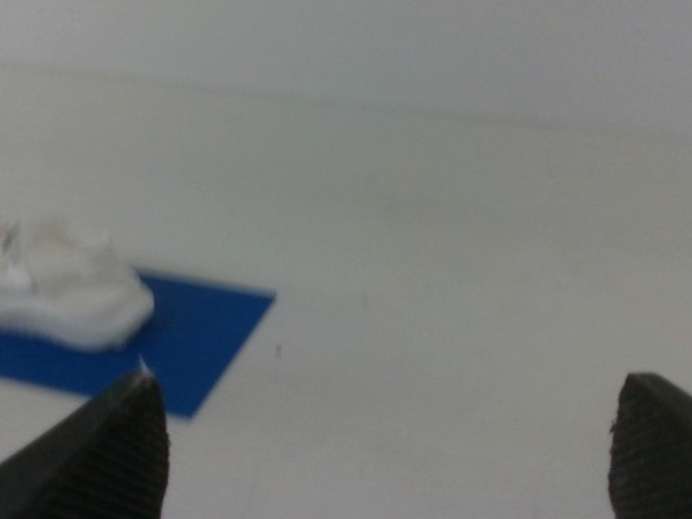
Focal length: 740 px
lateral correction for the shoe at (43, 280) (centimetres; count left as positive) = 16.2
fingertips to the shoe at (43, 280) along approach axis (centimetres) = 23.7
